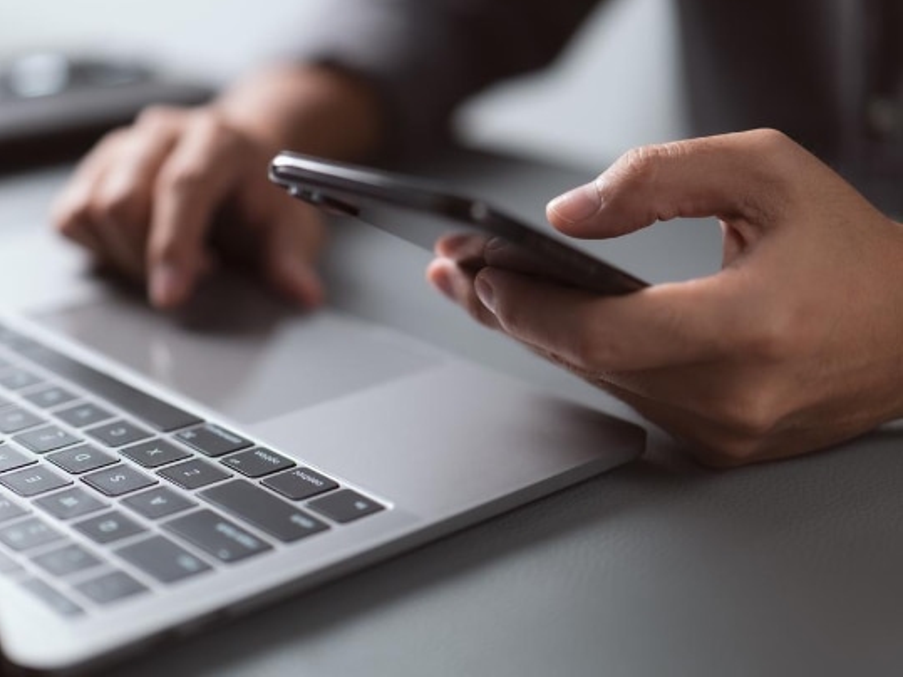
Estimate the physical length of the black smartphone near (443,222) from the picture. -> 11.9 cm or so.
how far is the keyboard key near (263,510) from the laptop keyboard near (82,461) in real life -> I'd say 7.2 cm.
Give an estimate of the overall length of the keyboard key near (263,510). -> Probably 3.8 cm.
Give me the range from the camera to the spacebar key near (113,389). -> Roughly 71.1 cm.
